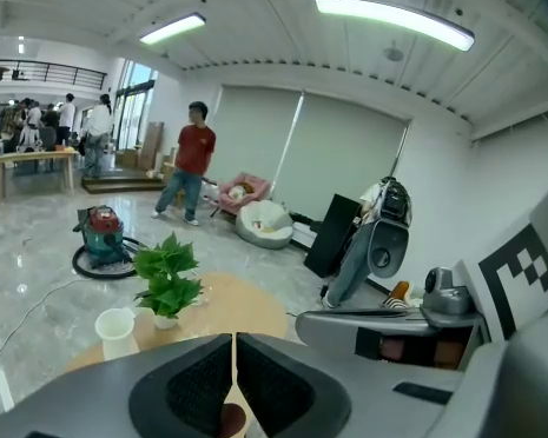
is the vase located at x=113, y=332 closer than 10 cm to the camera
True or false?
false
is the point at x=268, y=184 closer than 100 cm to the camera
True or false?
false
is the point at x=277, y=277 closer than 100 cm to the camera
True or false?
false
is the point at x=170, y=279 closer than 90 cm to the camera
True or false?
true
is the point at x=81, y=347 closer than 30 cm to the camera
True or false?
false
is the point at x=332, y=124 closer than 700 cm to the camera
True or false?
true
